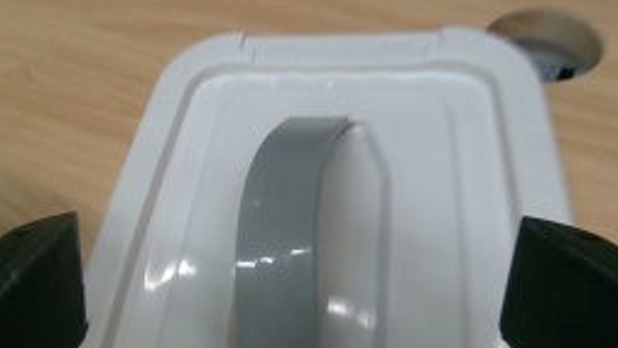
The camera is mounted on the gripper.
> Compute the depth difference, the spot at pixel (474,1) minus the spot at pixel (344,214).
3.4 inches
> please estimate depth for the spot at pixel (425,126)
8.9 inches
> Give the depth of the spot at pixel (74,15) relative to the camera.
12.1 inches
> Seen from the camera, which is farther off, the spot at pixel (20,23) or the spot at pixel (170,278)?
the spot at pixel (20,23)
